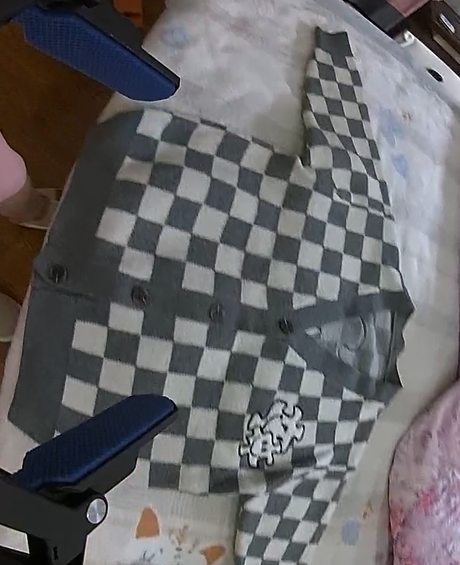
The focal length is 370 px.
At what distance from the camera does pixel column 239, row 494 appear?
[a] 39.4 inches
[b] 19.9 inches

b

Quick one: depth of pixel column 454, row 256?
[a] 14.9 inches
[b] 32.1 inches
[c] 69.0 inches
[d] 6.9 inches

b

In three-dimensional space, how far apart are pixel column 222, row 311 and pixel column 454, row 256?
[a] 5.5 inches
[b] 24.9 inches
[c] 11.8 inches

b

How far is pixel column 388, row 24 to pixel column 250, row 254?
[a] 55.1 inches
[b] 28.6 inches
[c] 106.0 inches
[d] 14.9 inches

a

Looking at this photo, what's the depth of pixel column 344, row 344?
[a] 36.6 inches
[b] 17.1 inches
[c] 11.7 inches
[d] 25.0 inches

d

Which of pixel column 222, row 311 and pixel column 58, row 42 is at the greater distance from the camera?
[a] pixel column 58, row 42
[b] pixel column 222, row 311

b

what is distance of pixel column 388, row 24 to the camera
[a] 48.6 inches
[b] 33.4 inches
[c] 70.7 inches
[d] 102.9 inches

a

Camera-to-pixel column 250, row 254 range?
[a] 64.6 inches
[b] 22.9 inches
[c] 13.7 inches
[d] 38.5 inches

b

